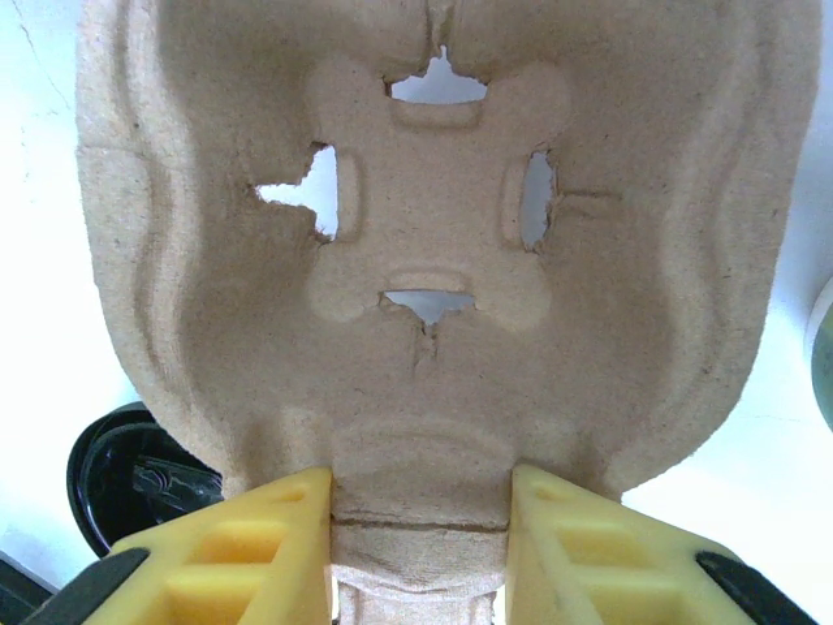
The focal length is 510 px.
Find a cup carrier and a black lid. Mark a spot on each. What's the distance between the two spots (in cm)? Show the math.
Cup carrier: pixel (430, 235), depth ≈ 10.8 cm
Black lid: pixel (132, 475), depth ≈ 19.7 cm
Gap in the image plane ≈ 13.8 cm
Depth gap = 19.7 − 10.8 = 8.9 cm
Straight-line distance = √(gap in the image plane² + depth gap²) = √(13.8² + 8.9²) = 16.4 cm
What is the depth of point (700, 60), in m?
0.070
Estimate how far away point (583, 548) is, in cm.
7.2
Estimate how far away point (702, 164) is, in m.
0.072
